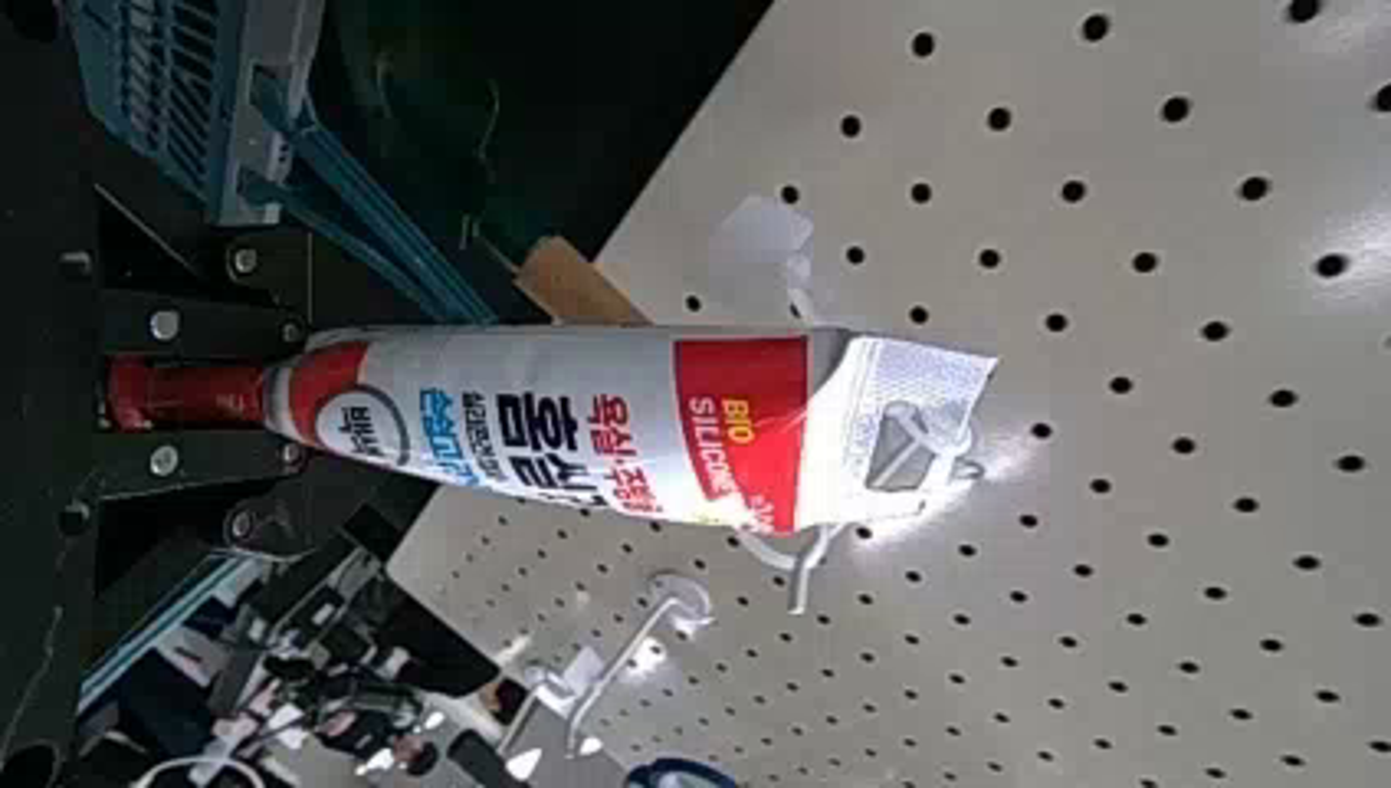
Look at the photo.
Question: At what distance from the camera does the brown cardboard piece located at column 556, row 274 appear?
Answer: 187 millimeters.

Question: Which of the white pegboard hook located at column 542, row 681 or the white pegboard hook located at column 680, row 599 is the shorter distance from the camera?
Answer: The white pegboard hook located at column 680, row 599.

